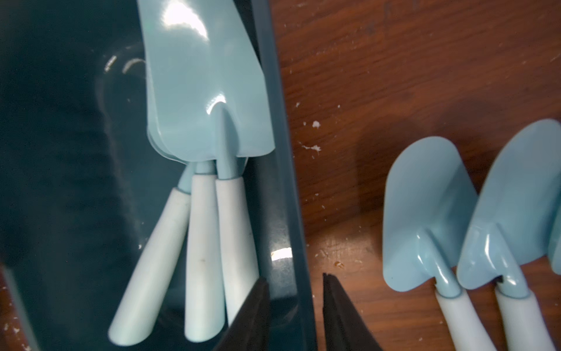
In this image, how far are the gripper's fingertips from the shovel at pixel [431, 196]? Tell me briefly. Looks like 0.105 m.
